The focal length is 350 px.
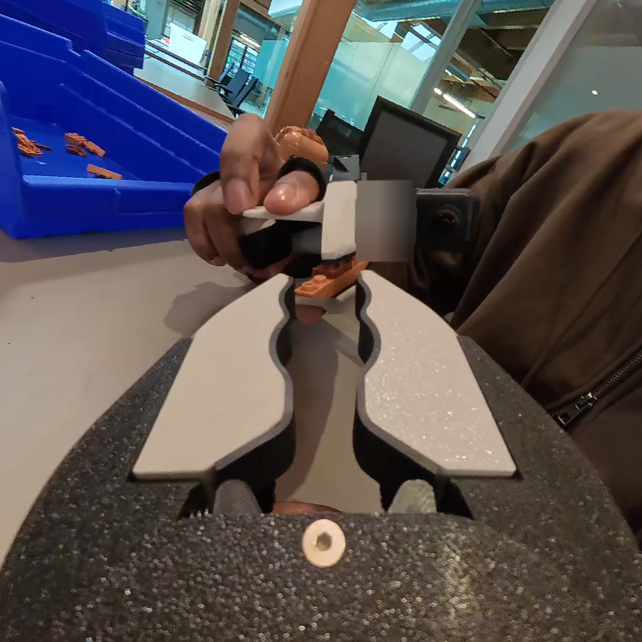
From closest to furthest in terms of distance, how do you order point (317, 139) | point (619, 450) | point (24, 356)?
1. point (24, 356)
2. point (619, 450)
3. point (317, 139)

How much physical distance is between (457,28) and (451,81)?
151.0cm

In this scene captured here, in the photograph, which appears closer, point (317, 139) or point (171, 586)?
point (171, 586)

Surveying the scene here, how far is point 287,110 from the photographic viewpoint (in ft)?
5.327

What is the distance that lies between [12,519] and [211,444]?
12.0 cm

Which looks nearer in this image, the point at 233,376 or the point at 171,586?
the point at 171,586

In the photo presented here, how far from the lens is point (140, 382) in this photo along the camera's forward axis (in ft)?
0.272

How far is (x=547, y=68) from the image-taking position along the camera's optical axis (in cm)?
185.8

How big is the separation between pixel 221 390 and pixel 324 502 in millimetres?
137

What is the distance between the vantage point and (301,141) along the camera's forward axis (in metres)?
0.420

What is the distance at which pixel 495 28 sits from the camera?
336.3 centimetres

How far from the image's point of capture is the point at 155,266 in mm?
298

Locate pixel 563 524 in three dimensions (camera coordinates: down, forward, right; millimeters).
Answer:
(32, 56, 38)

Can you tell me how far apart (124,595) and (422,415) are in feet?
0.180

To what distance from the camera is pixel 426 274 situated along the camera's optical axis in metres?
0.441

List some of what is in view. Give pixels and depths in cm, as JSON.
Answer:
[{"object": "blue bin", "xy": [57, 197], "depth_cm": 23.7}, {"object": "tabletop", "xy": [21, 338], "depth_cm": 19.1}, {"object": "brown jacket sleeve", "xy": [566, 269], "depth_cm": 32.3}]

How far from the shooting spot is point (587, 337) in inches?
12.05

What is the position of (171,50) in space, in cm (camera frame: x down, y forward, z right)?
(-355.6, 446.6, -194.6)
